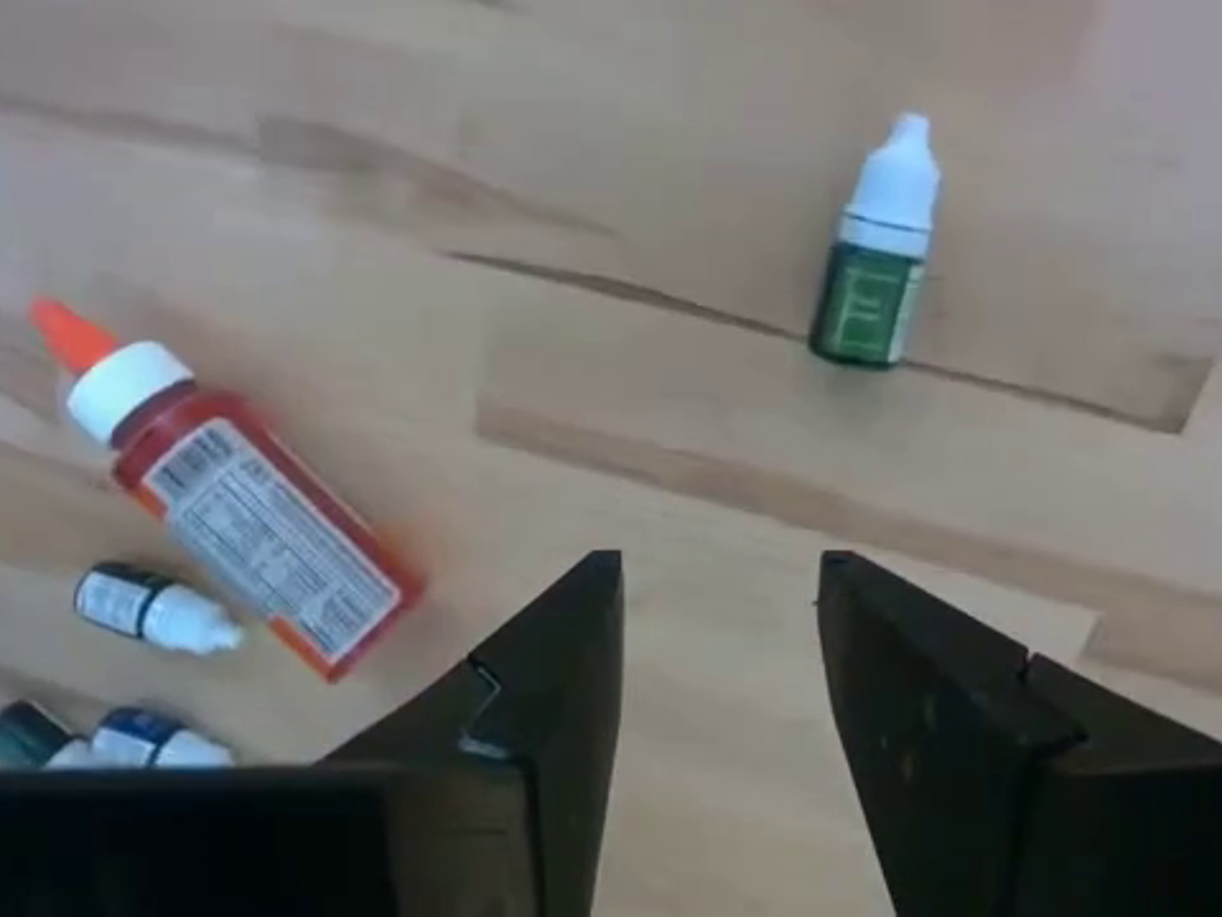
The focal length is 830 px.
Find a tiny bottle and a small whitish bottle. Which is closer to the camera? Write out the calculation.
Tiny bottle: at (884, 230), depth ≈ 15.7 cm
Small whitish bottle: at (133, 599), depth ≈ 23.7 cm
Comparison: 15.7 < 23.7
Answer: tiny bottle
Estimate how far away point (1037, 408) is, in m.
0.177
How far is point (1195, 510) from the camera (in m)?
0.176
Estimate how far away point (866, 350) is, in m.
0.164
